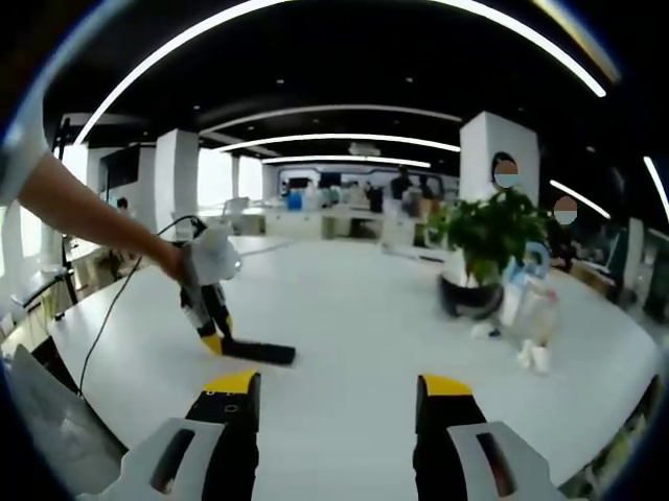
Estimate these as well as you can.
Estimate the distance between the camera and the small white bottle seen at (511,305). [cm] 36.3 centimetres
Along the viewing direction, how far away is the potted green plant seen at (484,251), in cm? 43.3 centimetres
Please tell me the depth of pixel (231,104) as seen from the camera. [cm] 264.2 centimetres
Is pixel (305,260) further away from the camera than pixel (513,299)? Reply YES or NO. YES
